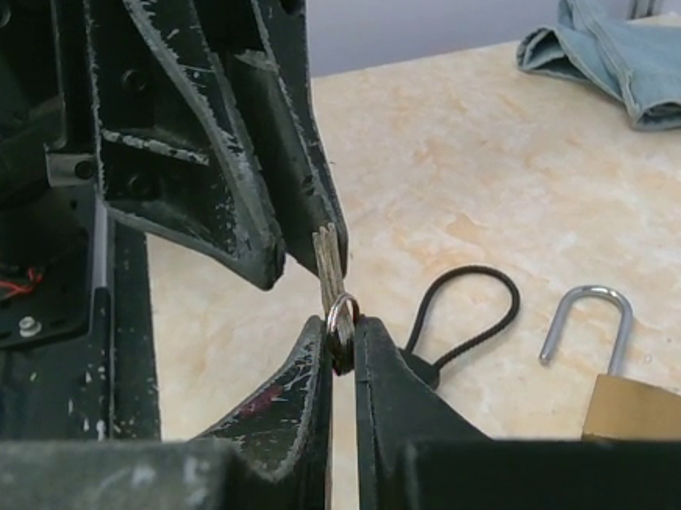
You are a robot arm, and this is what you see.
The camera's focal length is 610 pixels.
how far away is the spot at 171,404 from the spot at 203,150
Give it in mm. Roughly 255 mm.
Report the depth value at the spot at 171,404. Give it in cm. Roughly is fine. The depth is 37 cm.
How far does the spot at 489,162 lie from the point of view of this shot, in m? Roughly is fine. I'd estimate 0.55 m.
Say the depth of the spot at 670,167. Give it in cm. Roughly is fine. I'd say 52 cm.
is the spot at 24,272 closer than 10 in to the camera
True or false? false
